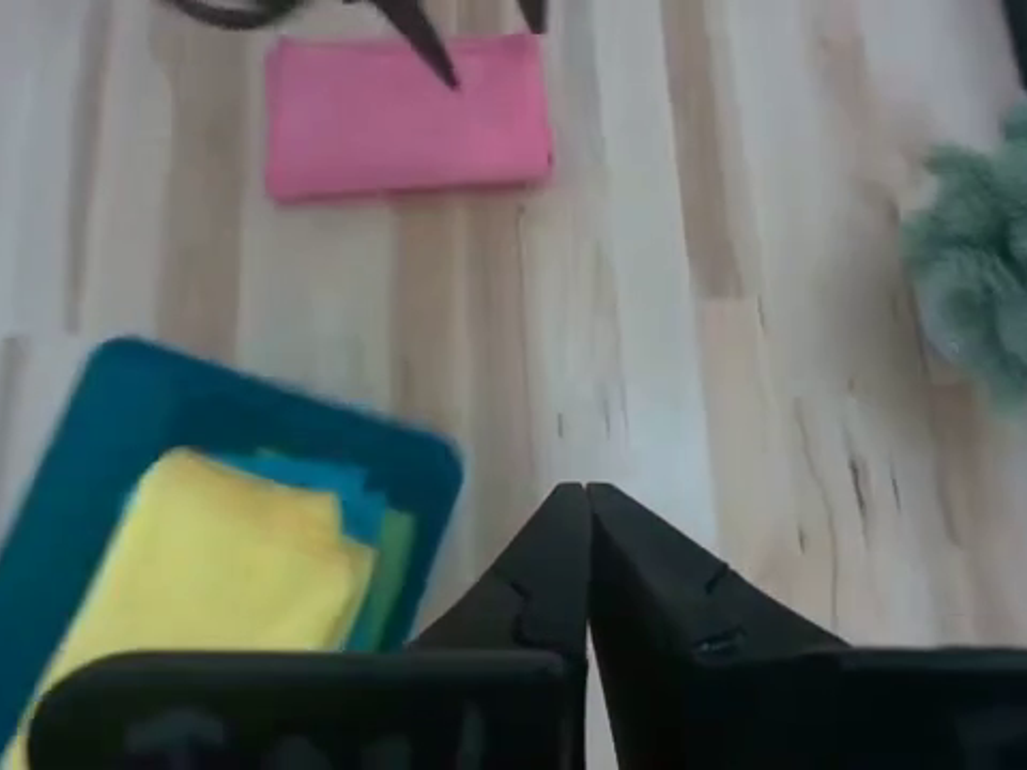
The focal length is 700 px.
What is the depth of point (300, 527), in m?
0.30
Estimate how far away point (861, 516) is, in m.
0.38
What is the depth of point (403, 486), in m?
0.35
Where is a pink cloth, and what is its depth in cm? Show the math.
Location: (377, 131)
Edges: (271, 120), (547, 114)
Apparent span = sqrt((547 - 271)^2 + (120 - 114)^2) = 276 px
Actual span: about 16.4 cm
Distance from the camera = focal length * actual span / apparent span = 700 * 16.4 / 276 = 41.6 cm
